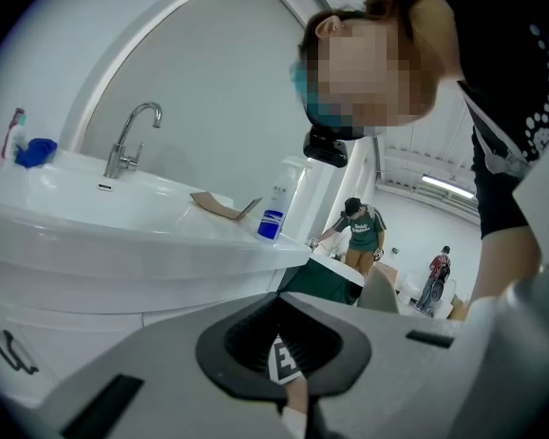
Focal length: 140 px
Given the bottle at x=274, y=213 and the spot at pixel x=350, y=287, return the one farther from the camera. The spot at pixel x=350, y=287 is further away.
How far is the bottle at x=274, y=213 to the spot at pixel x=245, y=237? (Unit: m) It comes to 0.096 metres.
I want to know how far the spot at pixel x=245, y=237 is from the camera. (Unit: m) About 0.349 metres.
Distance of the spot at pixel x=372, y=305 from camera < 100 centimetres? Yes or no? yes
